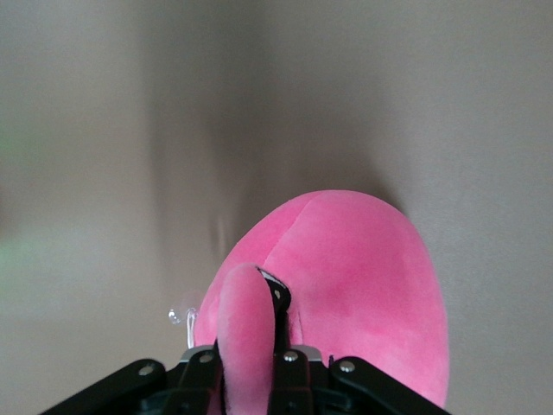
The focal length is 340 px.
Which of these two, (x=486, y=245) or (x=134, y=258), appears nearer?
(x=486, y=245)

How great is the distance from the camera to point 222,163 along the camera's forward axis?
315mm

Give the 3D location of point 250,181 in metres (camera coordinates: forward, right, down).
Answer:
(0.309, -0.026, -0.026)

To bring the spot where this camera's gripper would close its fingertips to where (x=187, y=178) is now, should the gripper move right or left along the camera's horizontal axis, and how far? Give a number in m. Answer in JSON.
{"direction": "left", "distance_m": 0.079}

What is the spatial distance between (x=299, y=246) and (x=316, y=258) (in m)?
0.011

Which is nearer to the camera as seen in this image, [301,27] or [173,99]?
[301,27]

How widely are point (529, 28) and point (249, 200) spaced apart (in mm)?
250

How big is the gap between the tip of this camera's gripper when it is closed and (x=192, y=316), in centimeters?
19.6

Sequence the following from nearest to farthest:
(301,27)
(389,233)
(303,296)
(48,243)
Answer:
(303,296) → (389,233) → (301,27) → (48,243)

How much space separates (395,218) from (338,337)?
0.085m

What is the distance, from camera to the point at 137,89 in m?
0.334

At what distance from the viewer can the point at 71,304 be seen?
0.387 meters

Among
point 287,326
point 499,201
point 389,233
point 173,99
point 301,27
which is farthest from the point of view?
point 173,99

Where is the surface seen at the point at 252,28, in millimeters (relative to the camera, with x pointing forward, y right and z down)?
(295, -23, -159)

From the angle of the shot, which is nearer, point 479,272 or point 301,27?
point 479,272

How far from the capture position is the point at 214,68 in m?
0.308

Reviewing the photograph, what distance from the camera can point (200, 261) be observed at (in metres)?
0.332

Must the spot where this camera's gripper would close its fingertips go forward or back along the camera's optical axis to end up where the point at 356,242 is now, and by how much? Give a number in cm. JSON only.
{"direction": "forward", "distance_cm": 2.3}

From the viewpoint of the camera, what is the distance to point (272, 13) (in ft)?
0.947

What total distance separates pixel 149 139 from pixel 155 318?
0.187 metres

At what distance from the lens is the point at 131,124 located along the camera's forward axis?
0.340m

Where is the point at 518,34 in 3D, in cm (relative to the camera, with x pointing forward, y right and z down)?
(23.9, 17.3, -12.6)

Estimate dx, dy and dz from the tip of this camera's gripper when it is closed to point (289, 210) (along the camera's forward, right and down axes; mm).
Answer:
(33, 17, -59)

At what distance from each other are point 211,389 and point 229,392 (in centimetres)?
2.0

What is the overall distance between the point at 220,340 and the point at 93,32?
36.1 cm

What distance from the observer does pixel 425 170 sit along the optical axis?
0.266m

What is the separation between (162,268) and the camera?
1.132 ft
